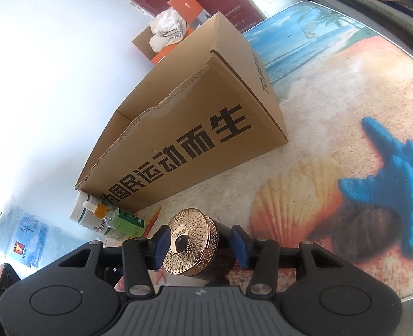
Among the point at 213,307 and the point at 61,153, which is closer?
the point at 213,307

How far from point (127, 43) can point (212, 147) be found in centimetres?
155.3

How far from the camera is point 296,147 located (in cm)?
17.8

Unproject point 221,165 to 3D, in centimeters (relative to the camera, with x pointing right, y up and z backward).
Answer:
(1.6, 0.3, -22.0)

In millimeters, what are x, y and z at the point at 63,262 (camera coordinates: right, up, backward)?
(-55, -35, -60)

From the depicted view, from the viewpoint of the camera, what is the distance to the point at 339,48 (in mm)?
194

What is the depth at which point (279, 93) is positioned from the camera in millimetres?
235

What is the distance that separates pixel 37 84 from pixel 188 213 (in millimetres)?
1144

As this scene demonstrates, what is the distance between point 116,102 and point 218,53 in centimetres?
115.5

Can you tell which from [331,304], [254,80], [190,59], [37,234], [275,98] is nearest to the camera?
[331,304]

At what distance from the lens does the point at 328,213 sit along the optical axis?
12.6cm

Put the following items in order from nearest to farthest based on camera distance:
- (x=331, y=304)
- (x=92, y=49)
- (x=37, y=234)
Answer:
1. (x=331, y=304)
2. (x=37, y=234)
3. (x=92, y=49)

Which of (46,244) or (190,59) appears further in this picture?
(46,244)

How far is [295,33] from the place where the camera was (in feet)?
0.934

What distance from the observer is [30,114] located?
0.694 m

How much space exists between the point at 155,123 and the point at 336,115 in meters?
0.165

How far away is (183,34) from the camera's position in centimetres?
105.7

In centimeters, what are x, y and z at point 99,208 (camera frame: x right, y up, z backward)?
(-14.4, -5.3, -25.0)

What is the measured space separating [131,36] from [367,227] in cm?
178.9

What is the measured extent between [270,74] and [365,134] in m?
0.179

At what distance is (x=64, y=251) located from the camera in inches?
19.45

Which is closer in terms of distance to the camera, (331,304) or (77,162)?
(331,304)

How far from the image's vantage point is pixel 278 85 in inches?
9.59
